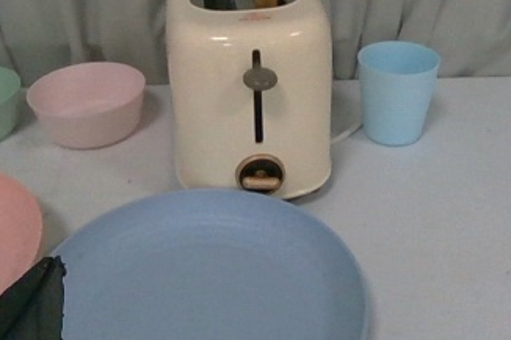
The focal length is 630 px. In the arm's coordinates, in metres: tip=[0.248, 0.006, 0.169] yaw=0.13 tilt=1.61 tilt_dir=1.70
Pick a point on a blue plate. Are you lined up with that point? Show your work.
Blue plate: pixel (217, 317)
Spot straight below the gripper: below the picture
Error right in the picture ≈ -0.034 m
Error up in the picture ≈ 0.234 m
Picture right, in the arm's axes = (cos(yaw), sin(yaw)) = (cos(0.13), sin(0.13)) = (0.992, 0.130)
Picture up, in the arm's axes = (-sin(yaw), cos(yaw)) = (-0.130, 0.992)
Move = error right × picture right + error up × picture up = -0.034 × (0.992, 0.130) + 0.234 × (-0.130, 0.992) = (-0.064, 0.228) m
Goal = tip + move = (0.248, 0.006) + (-0.064, 0.228) = (0.184, 0.234) m
Distance to move = √((-0.064)² + 0.228²) = 0.237 m
Lined up (within 0.02 m)? 0.237 ≥ 0.02, so no
